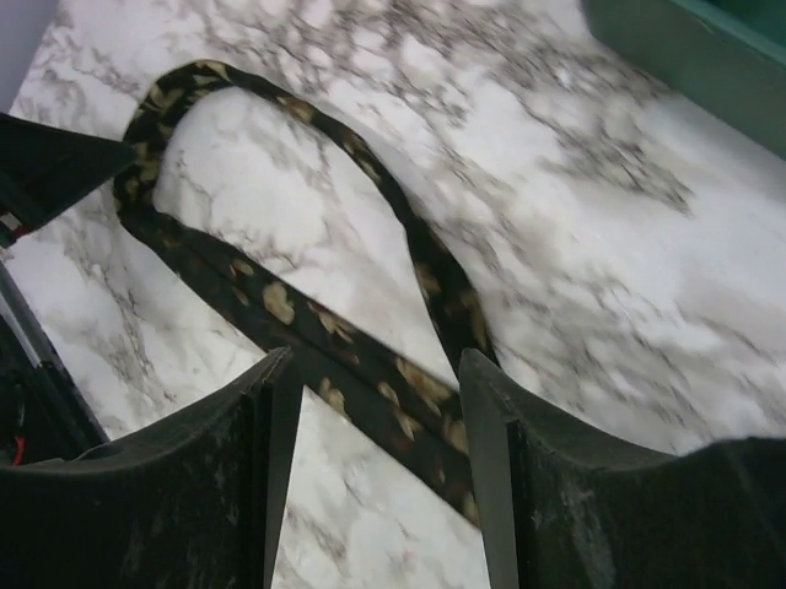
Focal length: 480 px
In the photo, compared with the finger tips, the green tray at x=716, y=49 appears higher.
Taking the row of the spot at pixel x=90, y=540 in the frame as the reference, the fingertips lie above it.
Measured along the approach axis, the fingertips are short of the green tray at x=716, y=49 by 3 in.
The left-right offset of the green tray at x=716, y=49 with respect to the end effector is 4 in to the right.
